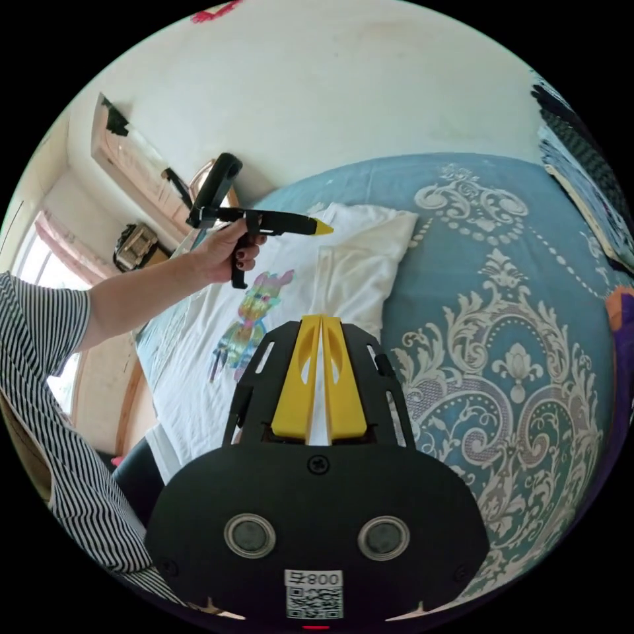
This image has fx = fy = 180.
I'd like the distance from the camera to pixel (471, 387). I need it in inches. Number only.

5.2

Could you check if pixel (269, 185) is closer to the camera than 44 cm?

No.

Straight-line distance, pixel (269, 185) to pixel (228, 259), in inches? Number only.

29.5

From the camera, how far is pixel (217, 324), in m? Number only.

0.380

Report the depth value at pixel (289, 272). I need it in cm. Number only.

34.1

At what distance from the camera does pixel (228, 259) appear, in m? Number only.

0.241

